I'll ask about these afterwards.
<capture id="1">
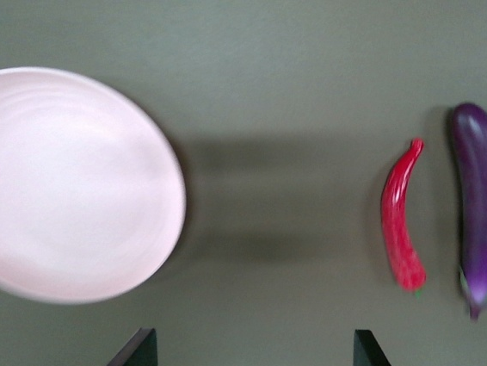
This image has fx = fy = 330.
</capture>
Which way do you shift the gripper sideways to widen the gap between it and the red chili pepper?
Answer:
left
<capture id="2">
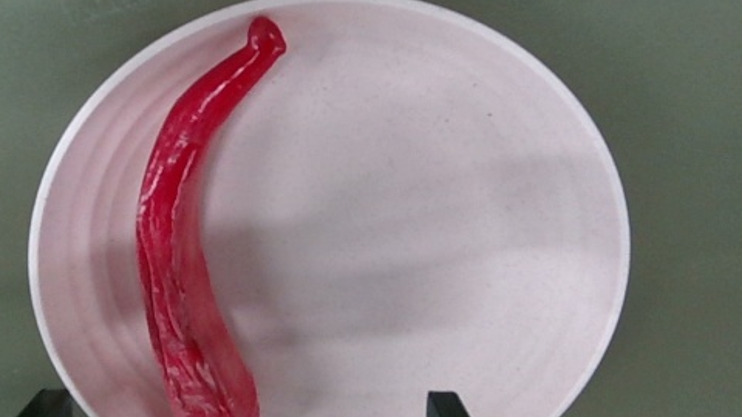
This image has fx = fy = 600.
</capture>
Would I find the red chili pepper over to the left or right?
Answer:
left
